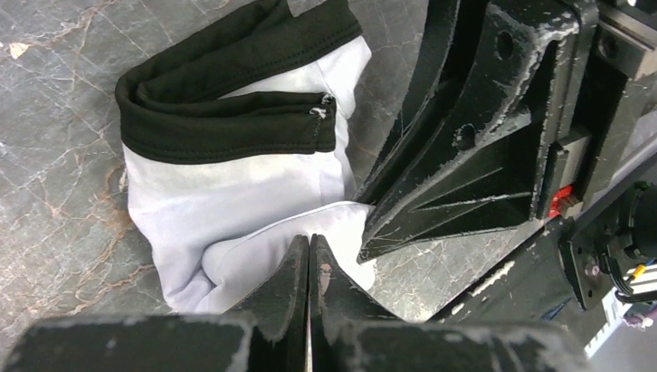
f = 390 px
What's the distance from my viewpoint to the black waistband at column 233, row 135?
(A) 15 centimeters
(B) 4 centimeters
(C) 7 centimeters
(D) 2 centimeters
A
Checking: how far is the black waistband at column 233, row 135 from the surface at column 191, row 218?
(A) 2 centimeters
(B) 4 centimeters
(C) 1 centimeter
B
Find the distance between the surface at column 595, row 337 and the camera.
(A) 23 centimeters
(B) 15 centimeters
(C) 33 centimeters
C
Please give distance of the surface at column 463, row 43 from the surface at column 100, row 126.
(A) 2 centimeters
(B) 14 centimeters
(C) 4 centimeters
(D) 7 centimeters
B
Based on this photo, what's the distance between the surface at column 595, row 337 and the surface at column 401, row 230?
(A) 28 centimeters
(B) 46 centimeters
A
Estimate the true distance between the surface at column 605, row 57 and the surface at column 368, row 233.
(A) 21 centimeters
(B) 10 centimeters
B
